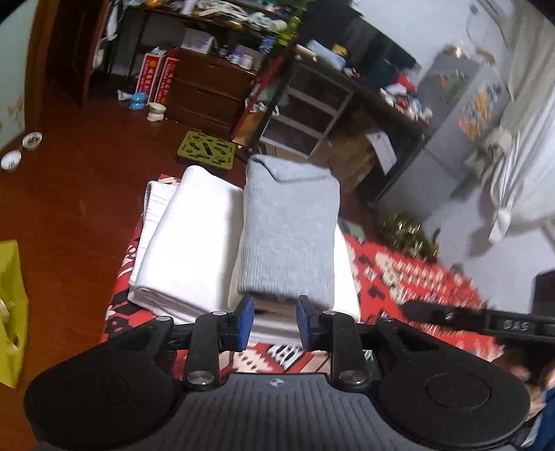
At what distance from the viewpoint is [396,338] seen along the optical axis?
0.079 m

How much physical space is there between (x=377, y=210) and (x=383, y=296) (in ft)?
4.881

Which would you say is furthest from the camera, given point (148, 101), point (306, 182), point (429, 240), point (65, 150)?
point (429, 240)

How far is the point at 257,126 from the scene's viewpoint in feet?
5.017

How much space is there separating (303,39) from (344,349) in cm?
171.4

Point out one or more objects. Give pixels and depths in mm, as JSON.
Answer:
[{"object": "grey knit garment", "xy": [289, 228], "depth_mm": 269}, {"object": "red patterned cover", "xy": [412, 277], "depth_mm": 530}]

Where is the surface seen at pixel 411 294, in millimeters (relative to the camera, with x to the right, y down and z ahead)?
(282, 108, 486)

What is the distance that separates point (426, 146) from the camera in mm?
1375

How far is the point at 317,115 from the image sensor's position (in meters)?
1.630

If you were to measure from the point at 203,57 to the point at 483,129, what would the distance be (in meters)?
1.868

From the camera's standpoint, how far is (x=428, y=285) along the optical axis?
21.45 inches

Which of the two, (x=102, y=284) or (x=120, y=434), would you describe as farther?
(x=102, y=284)

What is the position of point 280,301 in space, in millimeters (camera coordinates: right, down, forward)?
(2, 54, 233)

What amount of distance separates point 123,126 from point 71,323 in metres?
1.269

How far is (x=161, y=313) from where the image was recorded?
0.236 m

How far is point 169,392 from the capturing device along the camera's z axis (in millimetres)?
53

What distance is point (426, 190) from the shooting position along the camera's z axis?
1.601 metres

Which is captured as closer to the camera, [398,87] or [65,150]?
[65,150]
